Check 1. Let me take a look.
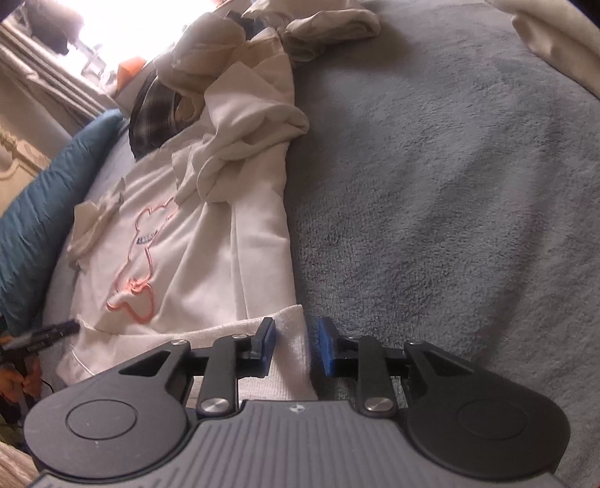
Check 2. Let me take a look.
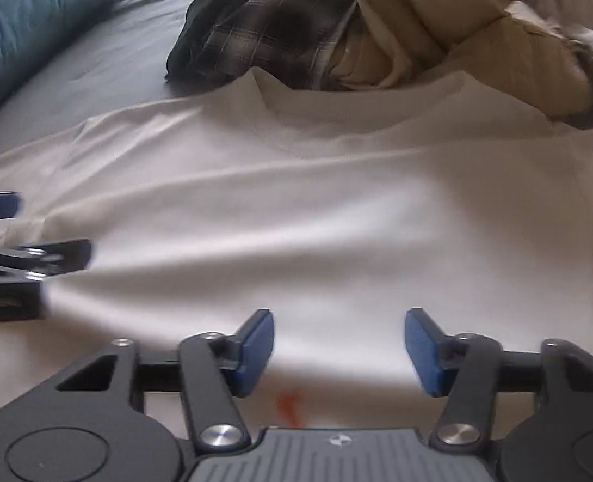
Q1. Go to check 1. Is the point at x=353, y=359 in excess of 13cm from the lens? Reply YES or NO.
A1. NO

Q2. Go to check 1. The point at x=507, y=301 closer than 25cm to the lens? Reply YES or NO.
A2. YES

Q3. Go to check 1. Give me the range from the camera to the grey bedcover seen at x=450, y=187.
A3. 15.8cm or so.

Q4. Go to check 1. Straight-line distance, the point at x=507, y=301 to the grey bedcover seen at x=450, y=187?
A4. Roughly 8.1cm.

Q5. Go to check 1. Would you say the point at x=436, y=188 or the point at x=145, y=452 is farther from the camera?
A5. Looks like the point at x=436, y=188.

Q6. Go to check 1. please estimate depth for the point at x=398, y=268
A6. Its depth is about 15.6cm.

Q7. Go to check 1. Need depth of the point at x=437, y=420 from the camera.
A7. Its depth is about 4.6cm.

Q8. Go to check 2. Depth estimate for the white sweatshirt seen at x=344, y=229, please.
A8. The depth is 24.0cm.

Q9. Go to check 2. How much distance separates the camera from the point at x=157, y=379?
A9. Looks like 8.5cm.

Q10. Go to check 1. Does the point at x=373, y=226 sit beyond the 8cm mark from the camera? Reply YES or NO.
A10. YES

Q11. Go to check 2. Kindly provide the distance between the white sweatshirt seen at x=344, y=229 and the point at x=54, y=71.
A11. ~69.7cm

